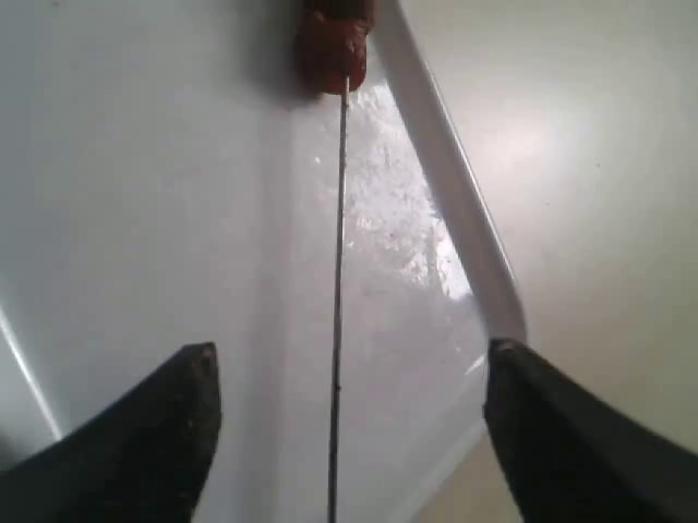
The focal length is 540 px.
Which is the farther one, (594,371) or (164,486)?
(594,371)

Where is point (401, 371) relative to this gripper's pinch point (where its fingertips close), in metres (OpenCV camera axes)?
(0.018, 0.017, 0.077)

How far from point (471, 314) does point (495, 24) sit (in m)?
0.163

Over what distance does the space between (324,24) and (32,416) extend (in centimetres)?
14.4

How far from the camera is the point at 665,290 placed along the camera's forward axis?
366 millimetres

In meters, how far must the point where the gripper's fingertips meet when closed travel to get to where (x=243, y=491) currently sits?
0.058

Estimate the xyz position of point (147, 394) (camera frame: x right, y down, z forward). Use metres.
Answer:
(-0.034, 0.027, 0.091)

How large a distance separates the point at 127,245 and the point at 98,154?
0.083 ft

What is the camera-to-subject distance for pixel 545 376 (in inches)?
3.83

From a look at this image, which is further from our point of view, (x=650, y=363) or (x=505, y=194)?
(x=650, y=363)

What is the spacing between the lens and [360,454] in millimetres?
178

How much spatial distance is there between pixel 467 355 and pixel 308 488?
0.290 ft

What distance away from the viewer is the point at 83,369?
131 mm

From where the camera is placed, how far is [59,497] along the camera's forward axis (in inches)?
2.49

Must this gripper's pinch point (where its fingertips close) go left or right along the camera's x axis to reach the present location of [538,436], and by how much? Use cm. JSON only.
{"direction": "right", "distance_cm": 3.1}

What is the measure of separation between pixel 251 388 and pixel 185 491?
0.192 ft

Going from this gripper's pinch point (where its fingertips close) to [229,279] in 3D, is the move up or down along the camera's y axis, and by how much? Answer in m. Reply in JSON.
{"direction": "up", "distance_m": 0.019}

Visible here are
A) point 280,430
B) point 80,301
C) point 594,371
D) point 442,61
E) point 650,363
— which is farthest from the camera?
point 650,363

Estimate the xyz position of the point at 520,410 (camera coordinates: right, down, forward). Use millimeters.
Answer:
(32, 32, 100)

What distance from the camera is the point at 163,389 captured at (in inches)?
3.66

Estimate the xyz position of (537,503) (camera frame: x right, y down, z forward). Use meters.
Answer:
(0.033, 0.046, 0.094)

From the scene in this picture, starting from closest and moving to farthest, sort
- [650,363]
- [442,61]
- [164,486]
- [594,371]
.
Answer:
[164,486]
[442,61]
[594,371]
[650,363]

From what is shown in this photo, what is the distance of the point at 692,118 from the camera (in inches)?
18.64

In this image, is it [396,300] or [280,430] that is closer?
[280,430]

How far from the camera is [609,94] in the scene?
1.216ft

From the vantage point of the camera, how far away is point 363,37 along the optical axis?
0.627ft

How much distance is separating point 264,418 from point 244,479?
1.7cm
